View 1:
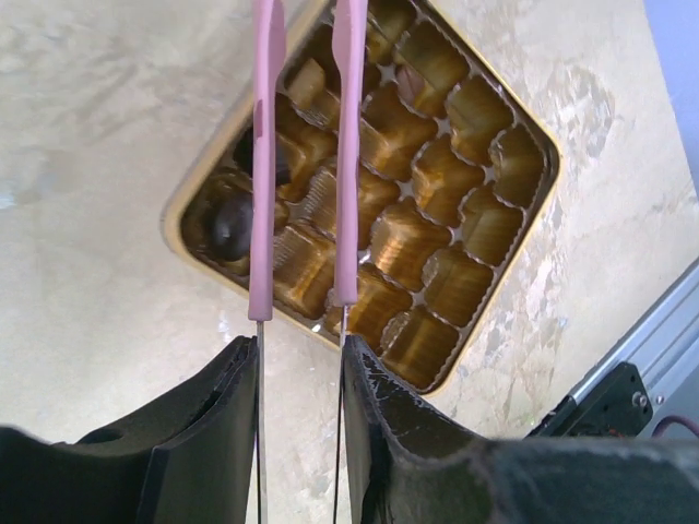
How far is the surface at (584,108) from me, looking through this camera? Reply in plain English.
The surface at (584,108) has a depth from the camera of 39.0 centimetres.
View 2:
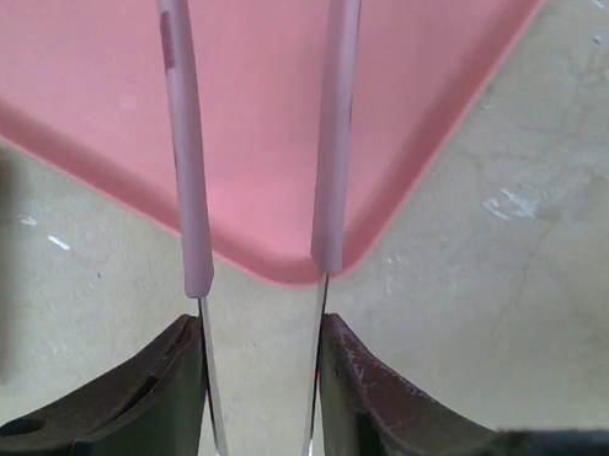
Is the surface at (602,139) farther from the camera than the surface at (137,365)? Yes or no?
Yes.
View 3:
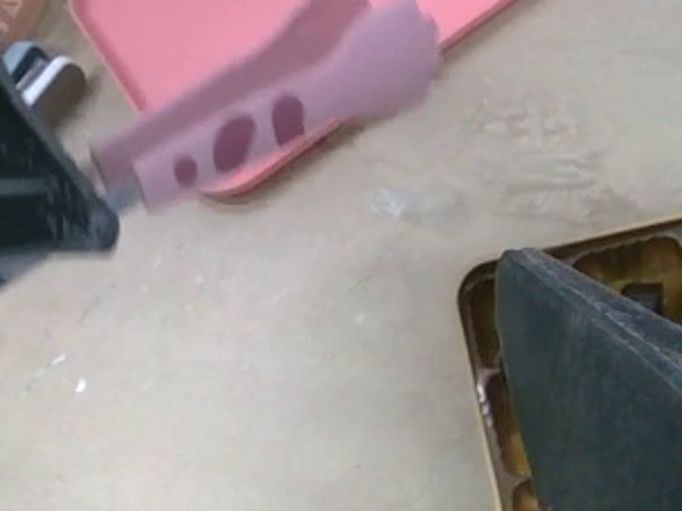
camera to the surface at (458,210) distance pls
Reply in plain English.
The surface at (458,210) lies at roughly 48.4 centimetres from the camera.
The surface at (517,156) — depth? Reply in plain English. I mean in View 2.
Seen from the camera, the surface at (517,156) lies at a depth of 22.3 centimetres.
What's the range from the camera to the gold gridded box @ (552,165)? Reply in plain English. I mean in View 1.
The depth of the gold gridded box @ (552,165) is 30.6 centimetres.
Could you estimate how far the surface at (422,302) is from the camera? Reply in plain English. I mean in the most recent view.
The depth of the surface at (422,302) is 46.9 centimetres.
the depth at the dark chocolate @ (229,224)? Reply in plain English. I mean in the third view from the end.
The camera sees the dark chocolate @ (229,224) at a depth of 24.0 centimetres.
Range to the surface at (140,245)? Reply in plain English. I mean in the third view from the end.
The camera is separated from the surface at (140,245) by 24.6 centimetres.
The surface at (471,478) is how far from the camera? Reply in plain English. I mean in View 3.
The surface at (471,478) lies at roughly 43.1 centimetres from the camera.
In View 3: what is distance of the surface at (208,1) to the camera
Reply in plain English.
The depth of the surface at (208,1) is 58.4 centimetres.
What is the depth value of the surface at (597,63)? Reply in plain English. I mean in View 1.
From where the picture was taken, the surface at (597,63) is about 39.2 centimetres away.
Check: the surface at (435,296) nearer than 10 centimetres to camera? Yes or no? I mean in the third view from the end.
No.
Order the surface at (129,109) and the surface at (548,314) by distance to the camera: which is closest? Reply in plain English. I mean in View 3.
Of the two, the surface at (129,109) and the surface at (548,314), the one nearest the camera is the surface at (548,314).
